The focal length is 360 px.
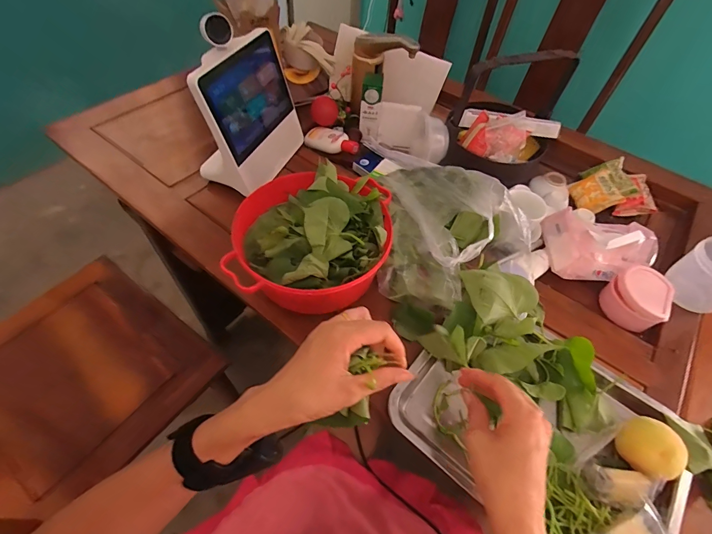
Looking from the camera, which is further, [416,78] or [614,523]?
[416,78]

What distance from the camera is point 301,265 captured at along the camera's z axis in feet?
1.47

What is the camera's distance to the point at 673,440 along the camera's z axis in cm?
38.7

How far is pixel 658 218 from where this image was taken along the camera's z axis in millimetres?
723

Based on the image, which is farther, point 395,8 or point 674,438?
point 395,8

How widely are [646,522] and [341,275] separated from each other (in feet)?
1.33

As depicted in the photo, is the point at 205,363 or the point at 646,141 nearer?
the point at 205,363

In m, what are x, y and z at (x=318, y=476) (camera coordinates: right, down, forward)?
(-0.058, 0.324, 0.556)

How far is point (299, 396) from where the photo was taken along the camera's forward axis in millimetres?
294

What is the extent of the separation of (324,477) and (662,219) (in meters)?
0.81

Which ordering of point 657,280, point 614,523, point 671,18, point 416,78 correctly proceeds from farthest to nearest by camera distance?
1. point 671,18
2. point 416,78
3. point 657,280
4. point 614,523

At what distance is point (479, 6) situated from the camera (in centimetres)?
124.2

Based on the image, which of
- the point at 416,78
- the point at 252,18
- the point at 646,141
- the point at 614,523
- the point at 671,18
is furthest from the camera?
the point at 646,141

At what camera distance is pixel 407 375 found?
0.33 metres

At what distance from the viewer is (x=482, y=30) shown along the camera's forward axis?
1.26 metres

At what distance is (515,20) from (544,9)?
8.2 centimetres

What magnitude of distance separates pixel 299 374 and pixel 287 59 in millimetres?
751

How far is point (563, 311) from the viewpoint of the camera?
22.15 inches

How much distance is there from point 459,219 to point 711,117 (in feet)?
4.18

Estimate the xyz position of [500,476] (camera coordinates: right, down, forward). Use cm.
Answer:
(11.9, 17.2, 29.6)

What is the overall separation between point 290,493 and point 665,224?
33.49 inches

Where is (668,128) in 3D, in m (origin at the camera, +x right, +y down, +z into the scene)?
(1.151, -0.512, 1.327)

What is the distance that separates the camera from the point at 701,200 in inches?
28.49
